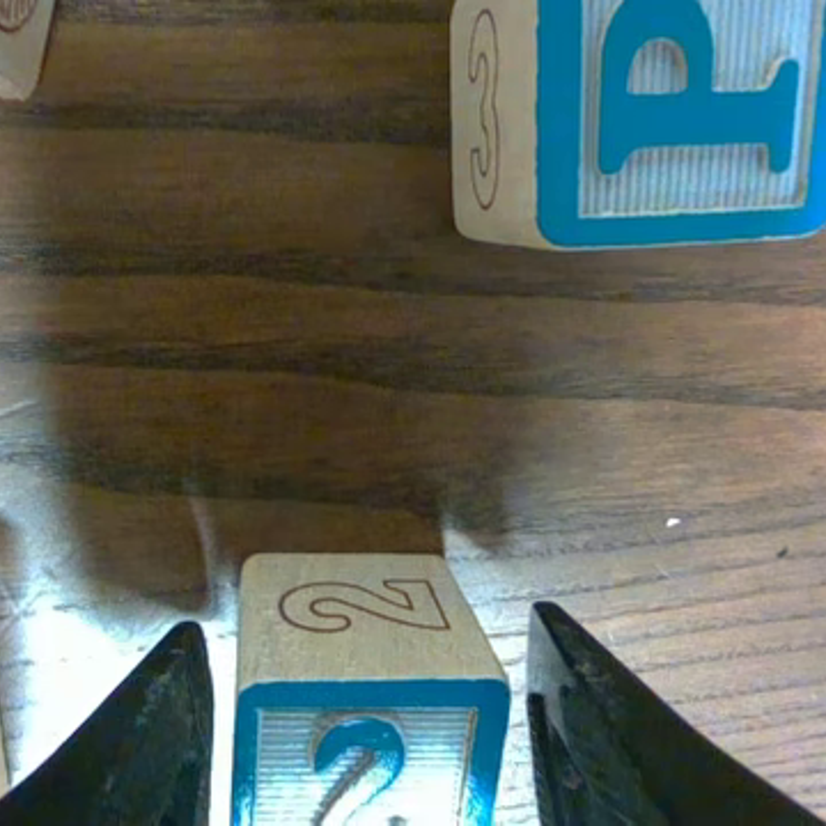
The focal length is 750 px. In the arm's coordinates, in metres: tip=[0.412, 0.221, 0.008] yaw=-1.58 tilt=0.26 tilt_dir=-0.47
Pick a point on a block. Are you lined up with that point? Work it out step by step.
Block: at (370, 687)
Spot straight below the gripper: (349, 683)
Error right in the image ≈ 0.001 m
Error up in the image ≈ 0.008 m
Image right, in the arm's axes = (cos(yaw), sin(yaw)) = (cos(-1.58), sin(-1.58)) = (-0.009, -1.000)
Image up, in the arm's axes = (-sin(yaw), cos(yaw)) = (1.000, -0.009)
Move = error right × image right + error up × image up = 0.001 × (-0.009, -1.000) + 0.008 × (1.000, -0.009) = (0.008, -0.001) m
New position = tip + move = (0.412, 0.221) + (0.008, -0.001) = (0.420, 0.220) m
Distance to move = √(0.008² + (-0.001)²) = 0.008 m
Lined up (within 0.02 m)? 0.008 < 0.02, so yes
